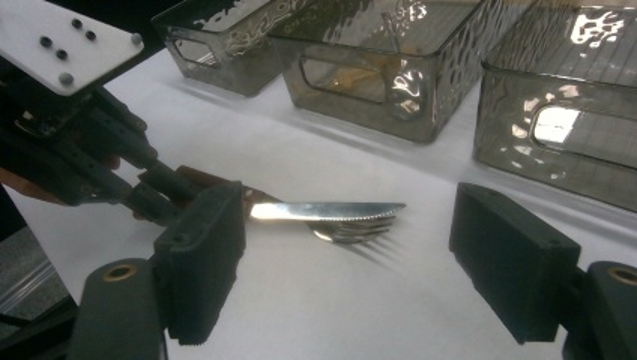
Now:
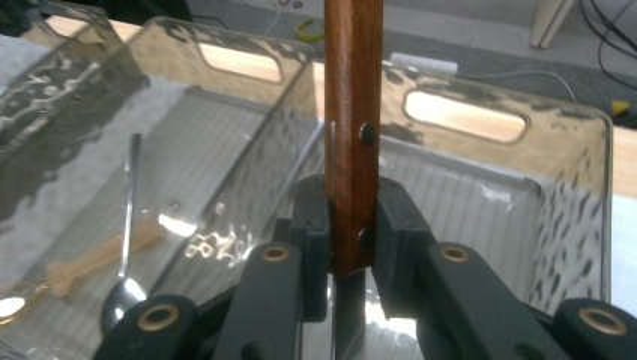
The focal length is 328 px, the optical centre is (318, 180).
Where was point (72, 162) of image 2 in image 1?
[351, 17]
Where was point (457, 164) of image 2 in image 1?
out of view
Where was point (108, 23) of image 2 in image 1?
out of view
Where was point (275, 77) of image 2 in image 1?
out of view
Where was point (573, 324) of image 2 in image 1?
on the gripper
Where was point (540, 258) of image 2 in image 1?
out of view
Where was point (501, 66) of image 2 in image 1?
out of view
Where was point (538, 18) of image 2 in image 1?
out of view
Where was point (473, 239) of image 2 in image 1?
out of view
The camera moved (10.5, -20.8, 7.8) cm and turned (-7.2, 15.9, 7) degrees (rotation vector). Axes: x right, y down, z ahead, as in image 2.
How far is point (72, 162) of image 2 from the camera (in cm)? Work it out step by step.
Match in image 1: (351, 17)
Lens distortion: small
Without the rotation = (351, 17) rotated by (7.2, -15.9, -7) degrees = (233, -40)
Shift in y = -40 − 162 = -202 px
Pixels from centre = -40 − 180 = -220 px
Depth = (focal length × move down − pixels from centre × move ahead) ÷ shift = (328 × (-20.8) − (-220) × 7.8) ÷ (-202) = (-6822.4 − (-1716)) ÷ (-202) = -5106.4 ÷ (-202) = 25.3 cm
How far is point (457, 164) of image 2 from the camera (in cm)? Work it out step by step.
Match in image 1: out of view, so can't triangulate
Depth by eye ≈ 26.7 cm
